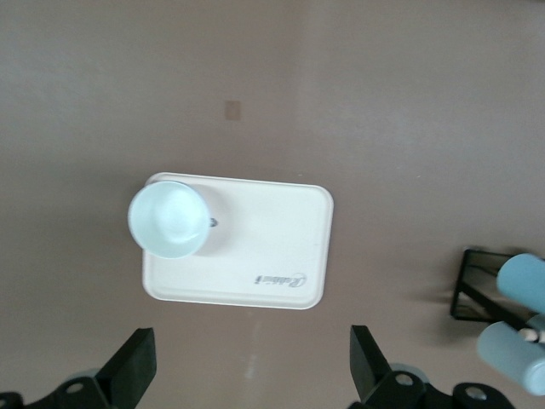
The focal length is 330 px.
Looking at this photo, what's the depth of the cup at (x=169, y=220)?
About 20.8 in.
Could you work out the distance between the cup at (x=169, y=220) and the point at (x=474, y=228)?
About 20.4 in.
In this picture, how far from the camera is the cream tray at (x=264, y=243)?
About 22.0 in.
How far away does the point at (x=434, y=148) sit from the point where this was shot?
About 21.3 in.
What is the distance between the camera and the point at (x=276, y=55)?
About 19.9 in.
